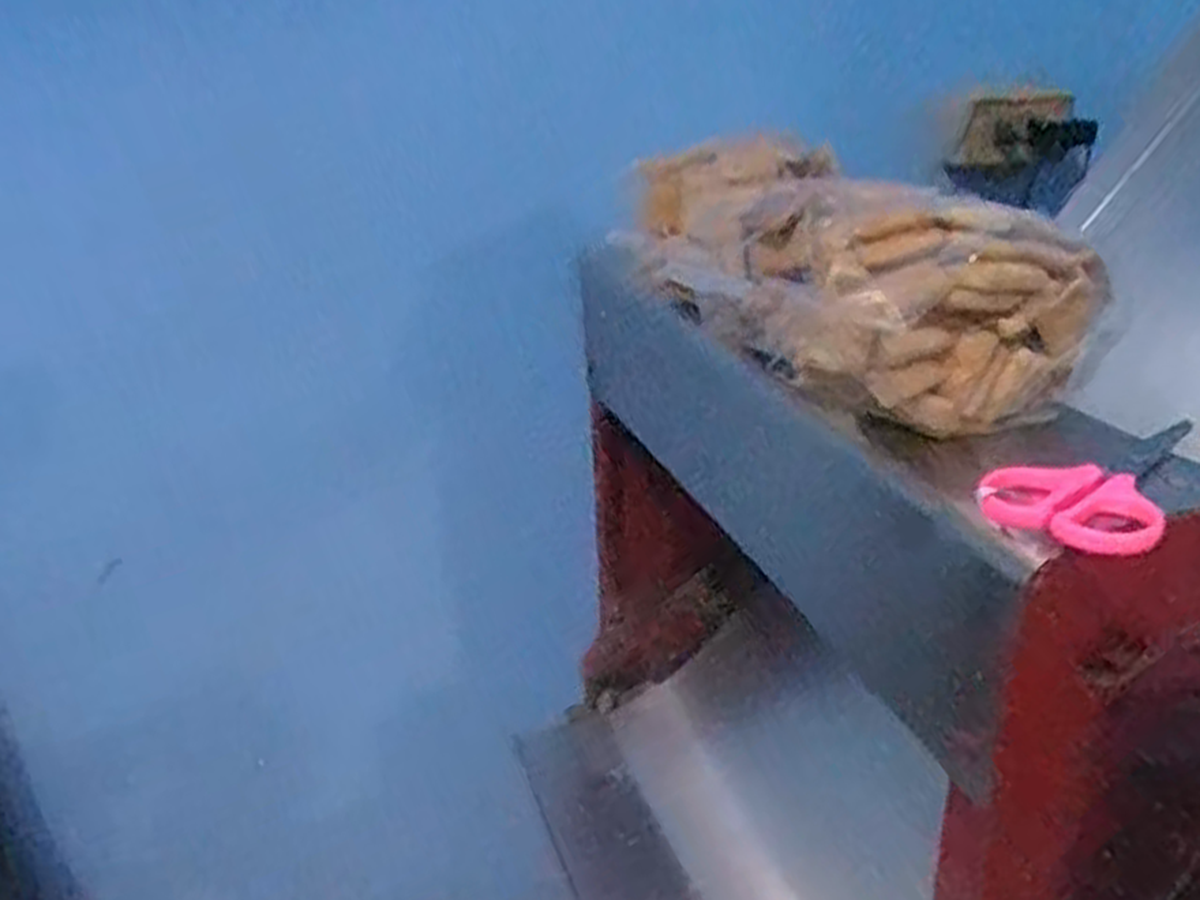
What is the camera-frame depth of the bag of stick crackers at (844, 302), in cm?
56.8
